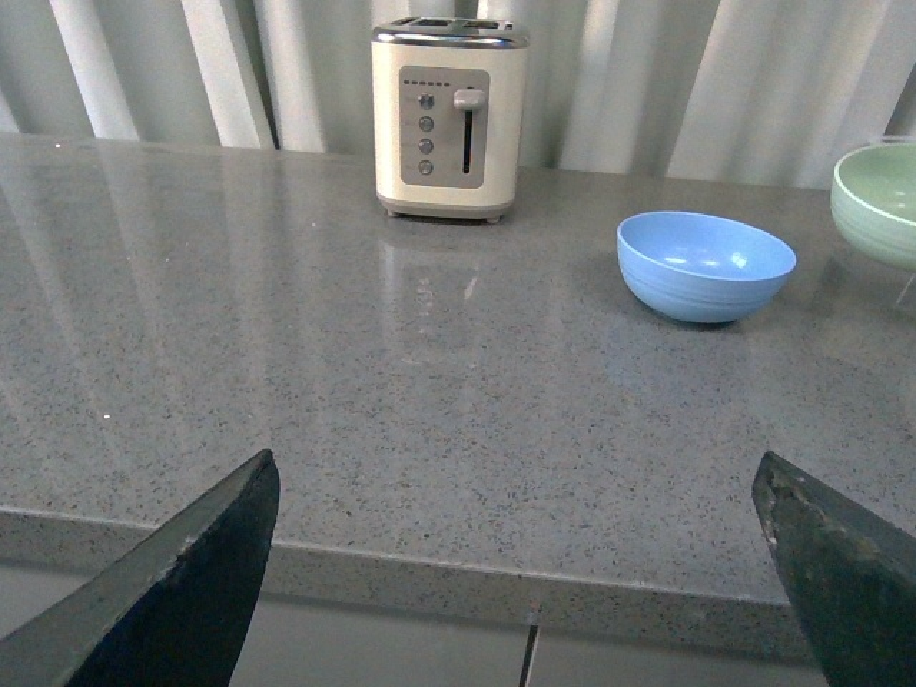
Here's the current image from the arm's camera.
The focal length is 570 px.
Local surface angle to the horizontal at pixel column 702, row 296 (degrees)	72°
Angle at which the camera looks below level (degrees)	31°
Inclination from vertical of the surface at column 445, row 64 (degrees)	3°
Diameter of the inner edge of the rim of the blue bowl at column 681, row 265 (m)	0.127 metres
